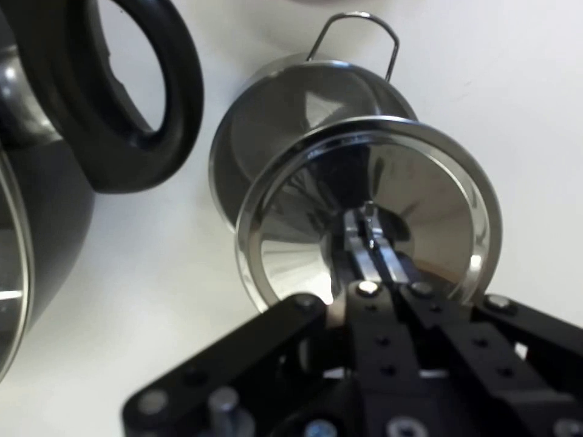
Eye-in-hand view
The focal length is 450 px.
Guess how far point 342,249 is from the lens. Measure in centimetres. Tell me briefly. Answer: In this image, the depth of point 342,249 is roughly 17.0 cm.
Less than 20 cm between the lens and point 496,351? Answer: Yes
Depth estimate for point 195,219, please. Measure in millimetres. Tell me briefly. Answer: Looking through the camera, point 195,219 is about 283 mm away.
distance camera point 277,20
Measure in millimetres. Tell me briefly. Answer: Measured from the camera, point 277,20 is 235 mm away.
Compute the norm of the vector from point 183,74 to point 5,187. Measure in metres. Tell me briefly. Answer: The distance separating point 183,74 and point 5,187 is roughly 0.074 m.
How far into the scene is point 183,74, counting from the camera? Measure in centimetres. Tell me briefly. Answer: Point 183,74 lies at roughly 13.6 cm from the camera.
